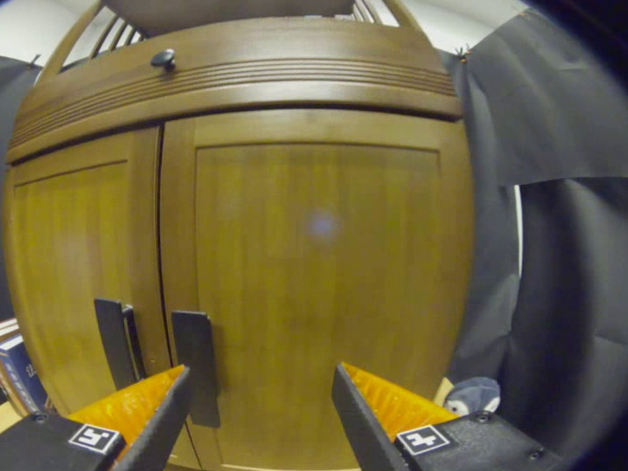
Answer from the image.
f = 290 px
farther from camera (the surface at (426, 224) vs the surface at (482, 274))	surface at (482, 274)
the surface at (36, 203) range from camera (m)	0.19
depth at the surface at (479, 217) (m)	0.69
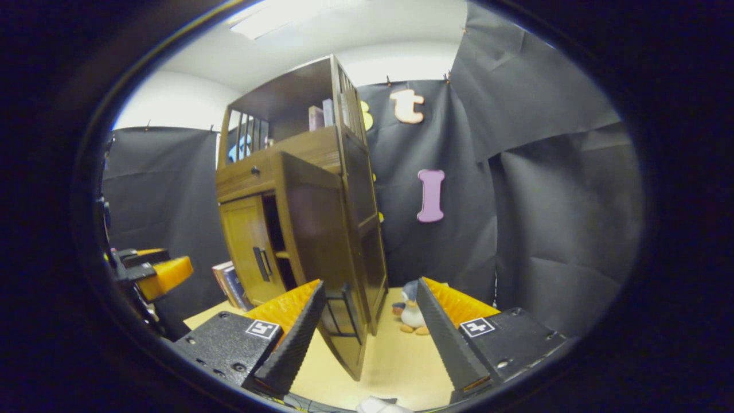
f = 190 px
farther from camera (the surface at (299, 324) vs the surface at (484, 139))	surface at (484, 139)
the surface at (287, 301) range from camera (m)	0.10
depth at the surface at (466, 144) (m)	0.88
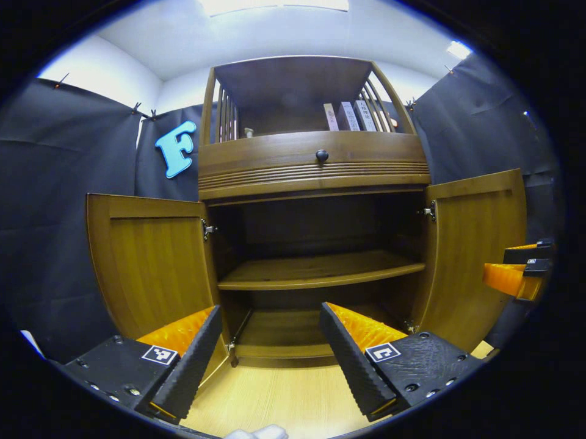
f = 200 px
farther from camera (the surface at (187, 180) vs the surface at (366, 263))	surface at (187, 180)
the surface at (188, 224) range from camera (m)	0.32
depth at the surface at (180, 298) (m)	0.27
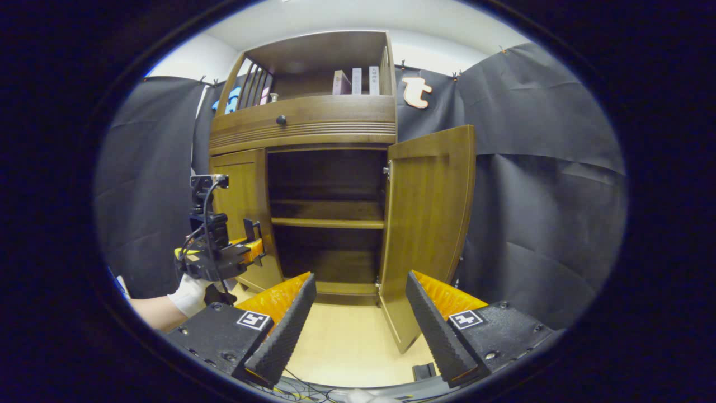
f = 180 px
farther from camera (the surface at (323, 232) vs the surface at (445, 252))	surface at (323, 232)
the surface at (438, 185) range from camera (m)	0.20
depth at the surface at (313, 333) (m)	0.39
